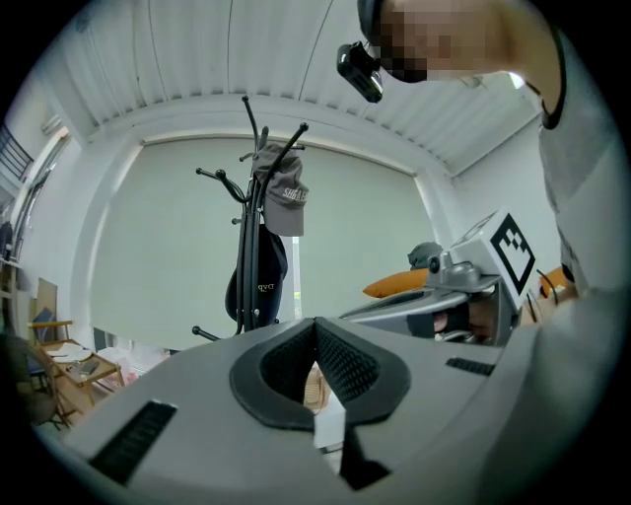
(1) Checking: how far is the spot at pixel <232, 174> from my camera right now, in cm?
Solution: 103.0cm, roughly.
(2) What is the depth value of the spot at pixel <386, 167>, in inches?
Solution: That's 65.4in.
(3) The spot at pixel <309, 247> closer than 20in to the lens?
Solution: no
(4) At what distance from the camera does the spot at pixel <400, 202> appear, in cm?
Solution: That's 152.1cm.
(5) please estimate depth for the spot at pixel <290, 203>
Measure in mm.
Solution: The spot at pixel <290, 203> sits about 362mm away.
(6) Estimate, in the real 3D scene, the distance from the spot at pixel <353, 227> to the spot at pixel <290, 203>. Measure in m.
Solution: Best guess: 0.931m.
